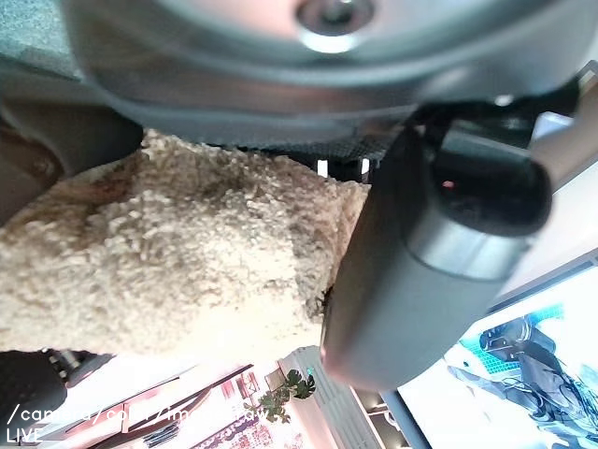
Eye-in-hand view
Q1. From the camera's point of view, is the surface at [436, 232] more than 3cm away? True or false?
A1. True

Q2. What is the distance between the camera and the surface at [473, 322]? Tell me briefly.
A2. Measured from the camera, the surface at [473, 322] is 6.5cm away.

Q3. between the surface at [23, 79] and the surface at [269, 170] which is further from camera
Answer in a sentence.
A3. Of the two, the surface at [23, 79] and the surface at [269, 170], the farther is the surface at [23, 79].

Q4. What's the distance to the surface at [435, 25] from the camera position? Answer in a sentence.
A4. The surface at [435, 25] has a depth from the camera of 4.1cm.

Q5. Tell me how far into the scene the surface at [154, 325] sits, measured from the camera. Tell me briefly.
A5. The surface at [154, 325] lies at roughly 9.1cm from the camera.

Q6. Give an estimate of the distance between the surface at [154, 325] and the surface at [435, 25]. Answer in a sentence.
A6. Measured point to point, the surface at [154, 325] and the surface at [435, 25] are 10.4cm apart.

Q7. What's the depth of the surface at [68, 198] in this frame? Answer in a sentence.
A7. Along the camera's viewing axis, the surface at [68, 198] is 9.4cm out.

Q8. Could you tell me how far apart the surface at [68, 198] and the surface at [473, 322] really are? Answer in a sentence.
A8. Taking depth into account, the surface at [68, 198] and the surface at [473, 322] are 12.6cm apart.

